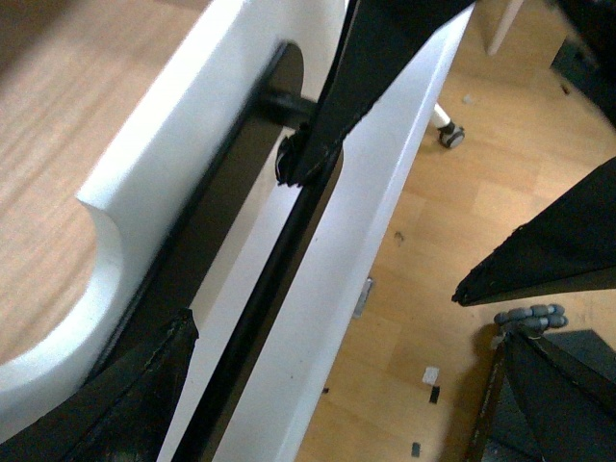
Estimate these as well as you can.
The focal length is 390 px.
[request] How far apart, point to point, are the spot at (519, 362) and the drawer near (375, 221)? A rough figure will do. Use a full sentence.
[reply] Taking depth into account, the spot at (519, 362) and the drawer near (375, 221) are 20 centimeters apart.
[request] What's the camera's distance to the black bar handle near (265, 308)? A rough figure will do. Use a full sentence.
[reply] By my estimate, the black bar handle near (265, 308) is 11 centimeters from the camera.
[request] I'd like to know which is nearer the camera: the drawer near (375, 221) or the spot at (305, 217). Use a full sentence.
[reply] Of the drawer near (375, 221) and the spot at (305, 217), the one in front from the camera's view is the spot at (305, 217).
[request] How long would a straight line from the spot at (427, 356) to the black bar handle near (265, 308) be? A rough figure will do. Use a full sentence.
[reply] The spot at (427, 356) and the black bar handle near (265, 308) sit about 88 centimeters from each other.
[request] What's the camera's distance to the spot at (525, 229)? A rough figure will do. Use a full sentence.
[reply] The spot at (525, 229) lies at roughly 14 centimeters from the camera.
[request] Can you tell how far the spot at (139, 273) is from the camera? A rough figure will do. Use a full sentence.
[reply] Measured from the camera, the spot at (139, 273) is 10 centimeters away.
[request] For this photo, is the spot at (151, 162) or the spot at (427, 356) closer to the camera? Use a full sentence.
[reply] The spot at (151, 162) and the spot at (427, 356) differ in depth, and the closer of them is the spot at (151, 162).
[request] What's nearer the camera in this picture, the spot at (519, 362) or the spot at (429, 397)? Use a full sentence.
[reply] Weighing the spot at (519, 362) against the spot at (429, 397) for camera distance, the nearer is the spot at (519, 362).
